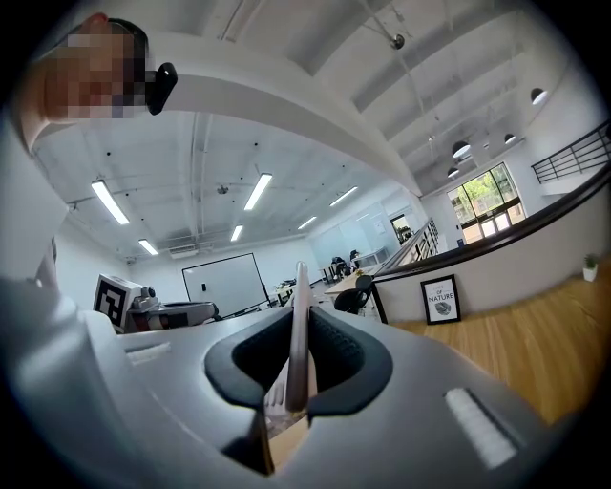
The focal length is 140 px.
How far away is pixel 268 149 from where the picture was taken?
285.0 centimetres

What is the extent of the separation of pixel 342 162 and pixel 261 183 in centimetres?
304.2

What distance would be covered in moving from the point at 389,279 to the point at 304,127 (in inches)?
47.22

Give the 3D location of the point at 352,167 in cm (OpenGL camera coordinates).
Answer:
(167.4, 261.3, -460.7)

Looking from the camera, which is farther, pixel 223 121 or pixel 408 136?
pixel 408 136

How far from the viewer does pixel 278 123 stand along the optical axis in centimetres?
84.4

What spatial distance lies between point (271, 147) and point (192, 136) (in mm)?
1667

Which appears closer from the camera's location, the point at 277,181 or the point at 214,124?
the point at 214,124

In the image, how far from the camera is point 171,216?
118.60 inches

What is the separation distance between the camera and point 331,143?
1227 mm

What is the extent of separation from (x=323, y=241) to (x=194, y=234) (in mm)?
5317

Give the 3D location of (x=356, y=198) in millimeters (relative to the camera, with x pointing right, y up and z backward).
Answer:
(2141, 1824, -5673)

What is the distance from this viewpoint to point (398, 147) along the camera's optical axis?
3.883 meters

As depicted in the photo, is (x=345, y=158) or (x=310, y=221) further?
(x=310, y=221)

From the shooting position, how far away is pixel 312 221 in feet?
22.377

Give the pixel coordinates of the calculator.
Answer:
(298, 329)

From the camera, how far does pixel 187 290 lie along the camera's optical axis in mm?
1755

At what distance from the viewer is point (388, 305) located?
27.02 inches
